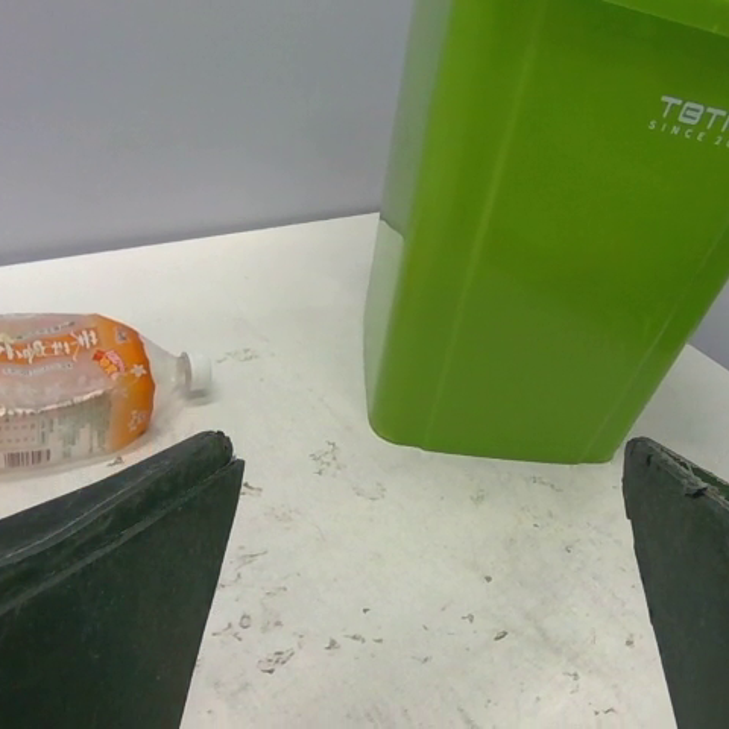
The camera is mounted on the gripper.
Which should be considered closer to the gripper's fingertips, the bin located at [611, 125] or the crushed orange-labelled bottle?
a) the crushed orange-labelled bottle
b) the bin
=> b
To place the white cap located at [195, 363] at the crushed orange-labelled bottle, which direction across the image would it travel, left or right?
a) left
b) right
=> a
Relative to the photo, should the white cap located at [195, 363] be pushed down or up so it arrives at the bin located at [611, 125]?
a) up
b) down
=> a
